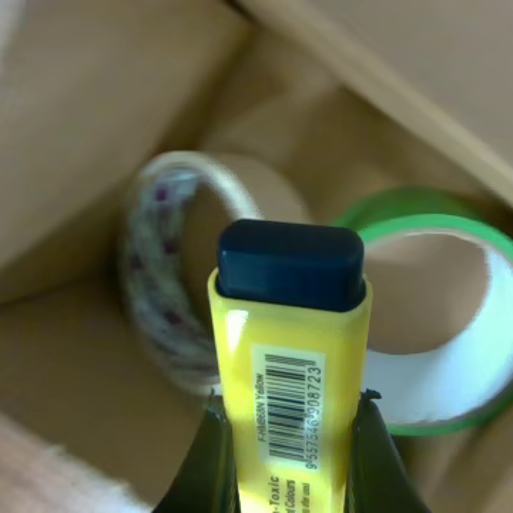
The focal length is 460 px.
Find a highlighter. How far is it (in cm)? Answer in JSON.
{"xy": [288, 285], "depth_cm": 6.7}
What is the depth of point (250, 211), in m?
0.14
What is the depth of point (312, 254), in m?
0.07
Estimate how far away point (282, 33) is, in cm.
17.9
